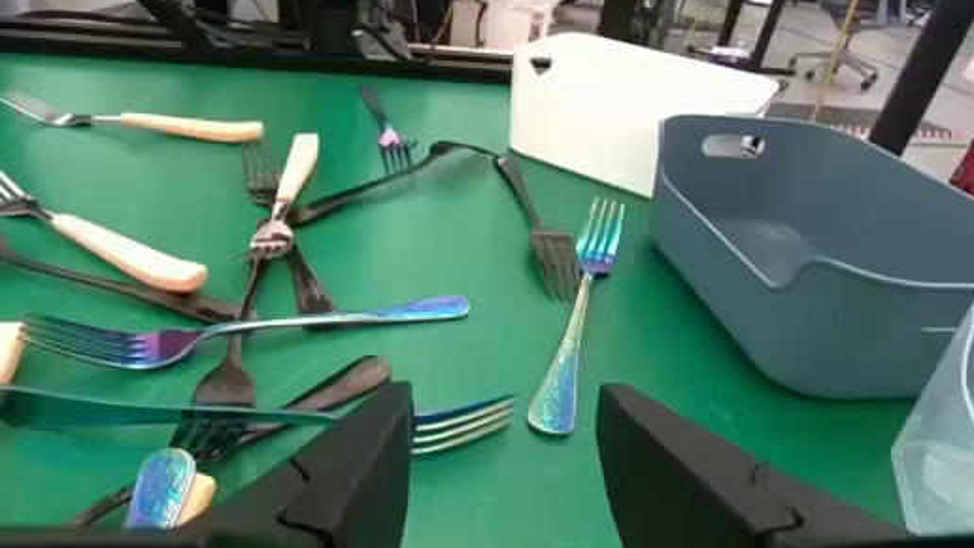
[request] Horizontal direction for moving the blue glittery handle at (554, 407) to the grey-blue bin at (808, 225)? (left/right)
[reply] Right
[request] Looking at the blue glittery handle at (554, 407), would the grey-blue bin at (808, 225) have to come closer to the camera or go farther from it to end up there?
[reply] Closer
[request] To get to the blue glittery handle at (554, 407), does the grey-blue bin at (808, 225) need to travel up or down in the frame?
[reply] Down
